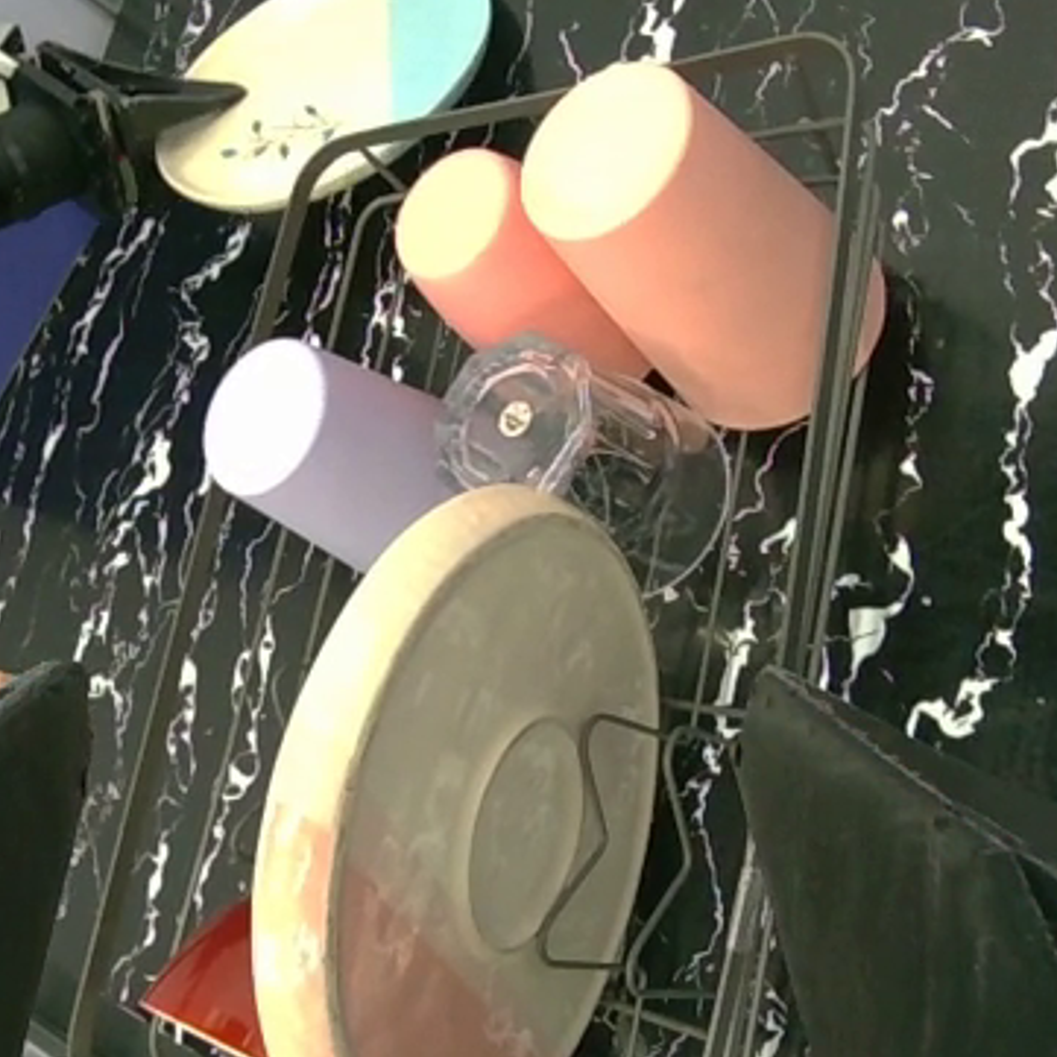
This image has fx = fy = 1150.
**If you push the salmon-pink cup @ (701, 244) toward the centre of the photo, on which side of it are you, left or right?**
right

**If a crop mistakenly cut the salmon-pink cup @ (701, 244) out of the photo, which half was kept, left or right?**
left

